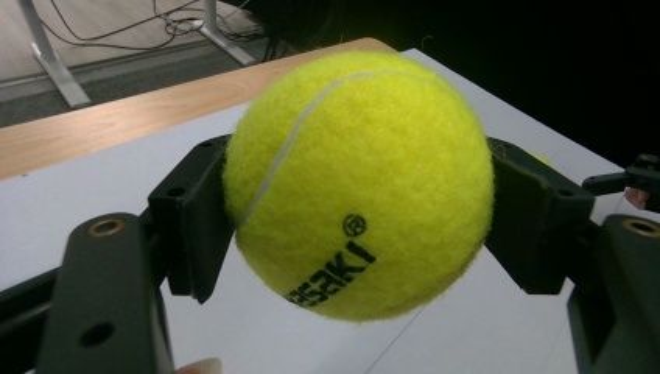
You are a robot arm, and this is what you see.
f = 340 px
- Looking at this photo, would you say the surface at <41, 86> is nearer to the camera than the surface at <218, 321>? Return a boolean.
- False
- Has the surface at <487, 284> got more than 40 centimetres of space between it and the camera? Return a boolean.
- False
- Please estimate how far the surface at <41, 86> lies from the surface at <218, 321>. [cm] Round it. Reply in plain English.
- About 173 centimetres apart.
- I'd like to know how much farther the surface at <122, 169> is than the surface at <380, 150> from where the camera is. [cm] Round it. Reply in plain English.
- It's 24 centimetres farther away.
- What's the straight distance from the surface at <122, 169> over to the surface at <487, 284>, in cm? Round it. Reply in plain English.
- It comes to 35 centimetres.
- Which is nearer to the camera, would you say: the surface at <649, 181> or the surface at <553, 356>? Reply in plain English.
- That's the surface at <553, 356>.
